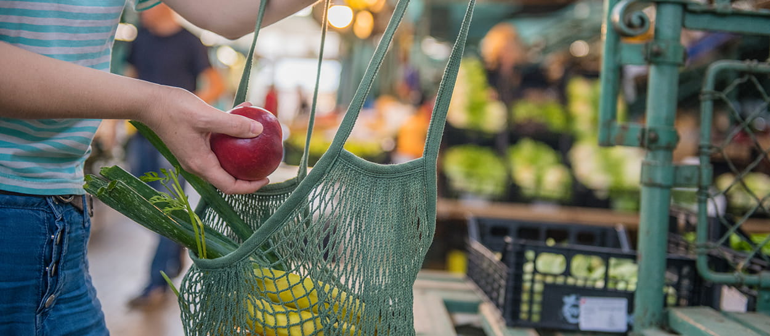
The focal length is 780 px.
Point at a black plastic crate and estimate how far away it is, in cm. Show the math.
Pixel: (562, 274)
Edge pixels: (470, 265), (698, 283)
Size in pixels = sqrt((698 - 470)**2 + (283 - 265)**2) = 229 px
Real size ~ 62.0 cm
Distance from the camera = focal length * real size / size in pixels = 780 * 62.0 / 229 = 211.2 cm
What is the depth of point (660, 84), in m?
1.990
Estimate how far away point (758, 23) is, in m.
2.011
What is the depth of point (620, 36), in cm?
204.2
